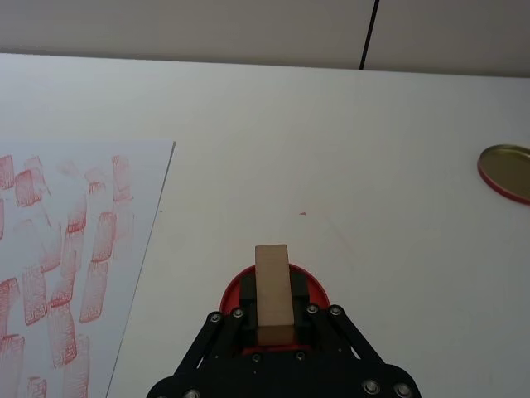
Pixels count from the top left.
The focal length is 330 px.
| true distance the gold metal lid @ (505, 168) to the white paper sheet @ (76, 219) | 0.348 m |
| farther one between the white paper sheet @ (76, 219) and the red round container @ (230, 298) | The white paper sheet |
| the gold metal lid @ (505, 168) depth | 0.274 m |
